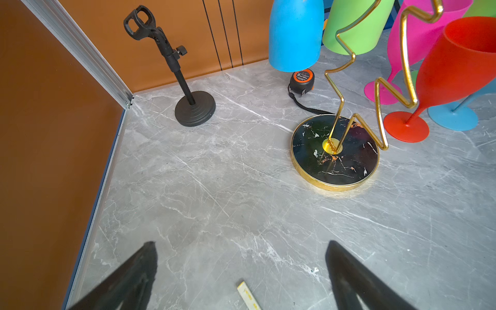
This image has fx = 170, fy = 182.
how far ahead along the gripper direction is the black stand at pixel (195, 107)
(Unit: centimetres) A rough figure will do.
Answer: Approx. 39 centimetres
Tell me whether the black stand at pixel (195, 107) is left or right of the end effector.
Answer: Left
